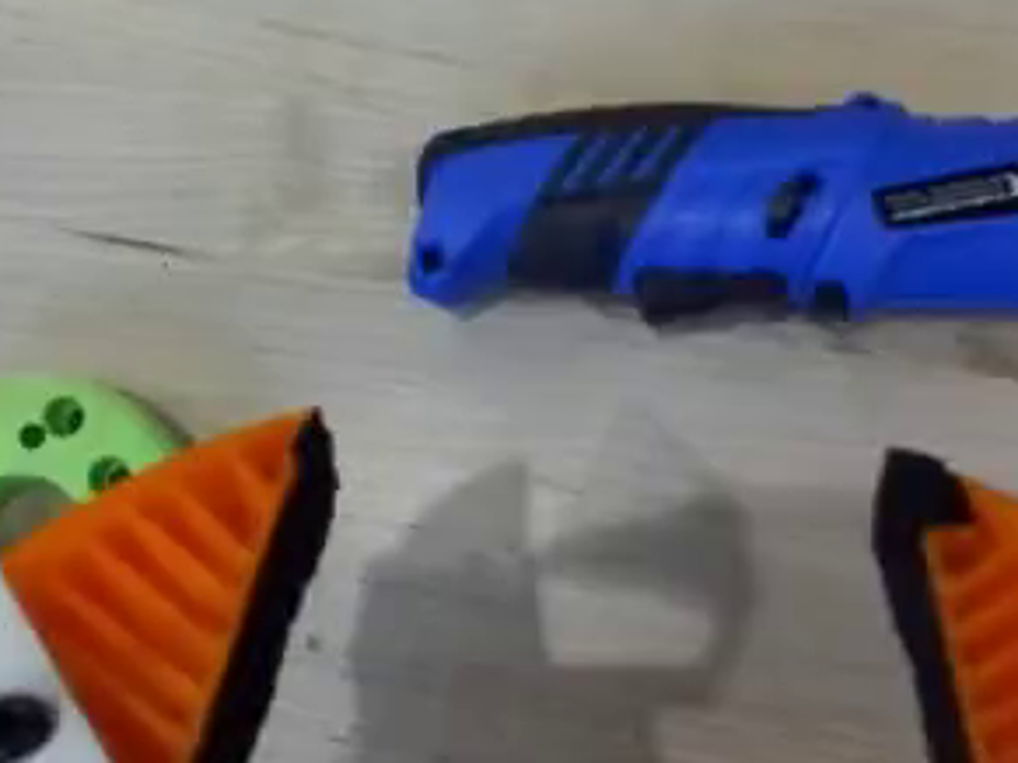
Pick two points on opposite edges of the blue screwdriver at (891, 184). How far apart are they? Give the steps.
True size ≈ 4.8 cm
Opposite edges: (890, 102), (895, 312)
Size in pixels = √((895 − 890)² + (312 − 102)²) = 210 px
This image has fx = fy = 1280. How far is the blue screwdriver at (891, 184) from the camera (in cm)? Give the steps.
Depth = focal length × true size ÷ size in pixels = 1280 × 4.8 ÷ 210 = 29.3 cm
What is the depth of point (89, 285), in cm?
33.4
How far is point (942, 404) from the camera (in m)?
0.32
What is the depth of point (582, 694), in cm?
31.1
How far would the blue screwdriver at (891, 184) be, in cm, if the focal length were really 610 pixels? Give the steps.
Depth = focal length × true size ÷ size in pixels = 610 × 4.8 ÷ 210 = 13.9 cm
